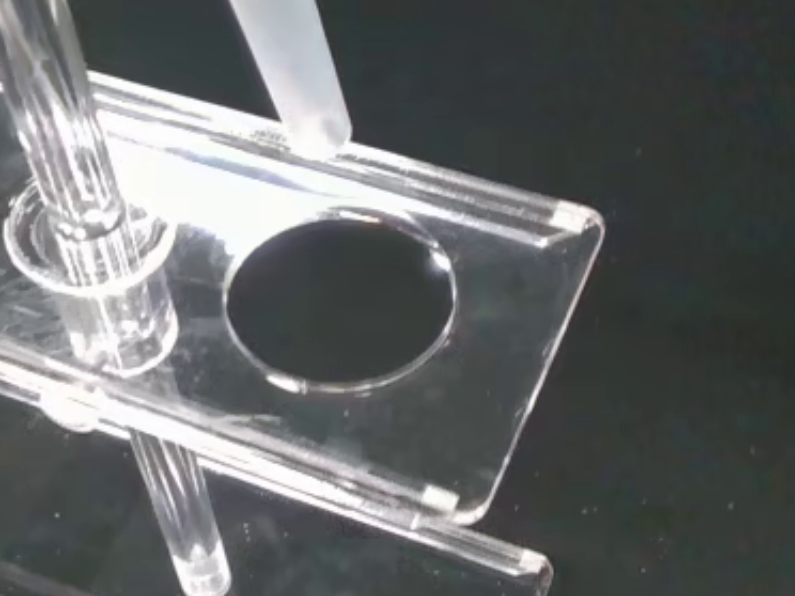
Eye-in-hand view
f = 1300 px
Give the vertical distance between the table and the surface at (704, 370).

0.0 inches

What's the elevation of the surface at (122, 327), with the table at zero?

6.8 inches

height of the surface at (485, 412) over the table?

6.9 inches

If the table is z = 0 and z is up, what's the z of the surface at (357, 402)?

6.8 inches

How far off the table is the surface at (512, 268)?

6.9 inches

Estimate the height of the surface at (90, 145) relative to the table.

7.8 inches

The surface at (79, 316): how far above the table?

6.9 inches

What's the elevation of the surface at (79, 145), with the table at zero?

7.8 inches

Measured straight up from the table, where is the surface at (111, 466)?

0.0 inches

